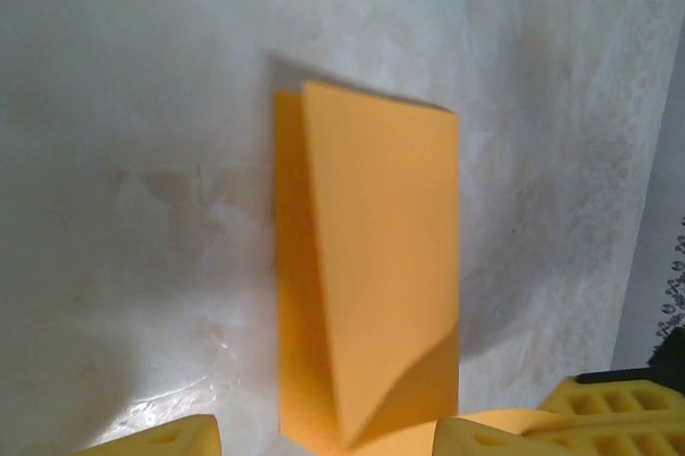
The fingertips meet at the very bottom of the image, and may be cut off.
[INFO] the thin bright orange paper sheet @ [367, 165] sideways correction (mm; positive means right): 12
[INFO] forward distance from fingertips along the gripper's pointing direction to the thin bright orange paper sheet (mm): 62
